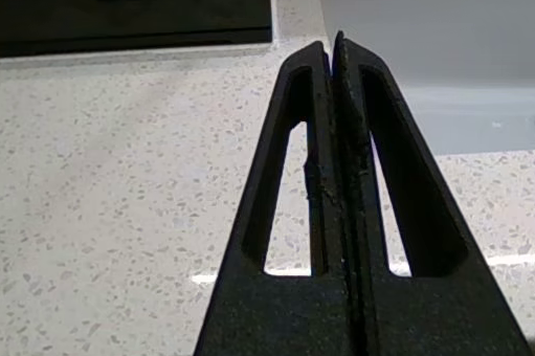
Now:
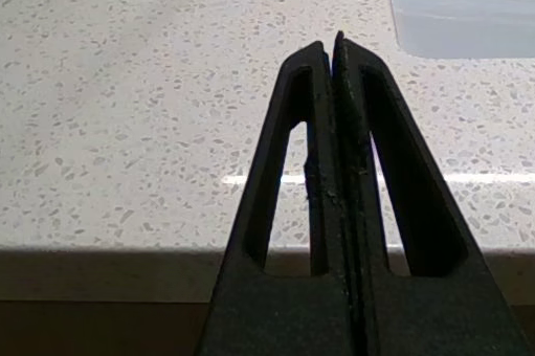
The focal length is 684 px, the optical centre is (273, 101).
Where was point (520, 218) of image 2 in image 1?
hidden
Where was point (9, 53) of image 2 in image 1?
out of view
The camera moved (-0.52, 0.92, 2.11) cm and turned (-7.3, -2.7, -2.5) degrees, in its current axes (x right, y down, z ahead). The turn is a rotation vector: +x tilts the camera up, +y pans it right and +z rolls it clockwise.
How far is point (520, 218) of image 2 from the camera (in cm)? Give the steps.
Same point in image 1: hidden, so can't triangulate
Depth: about 28.2 cm
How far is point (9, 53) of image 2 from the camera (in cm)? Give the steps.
Same point in image 1: out of view, so can't triangulate
Depth: about 39.1 cm
